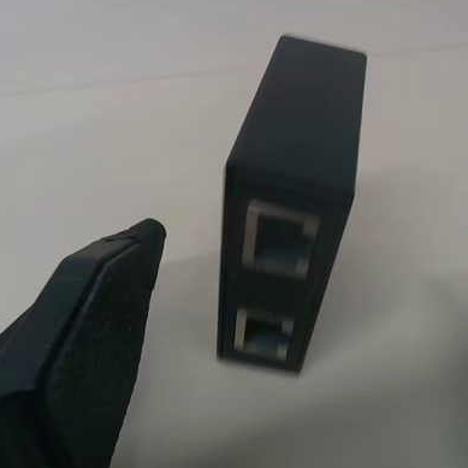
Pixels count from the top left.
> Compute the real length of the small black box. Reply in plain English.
Looks like 0.075 m.
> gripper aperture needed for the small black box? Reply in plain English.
About 0.020 m.
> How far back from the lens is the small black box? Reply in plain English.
Looks like 0.076 m.
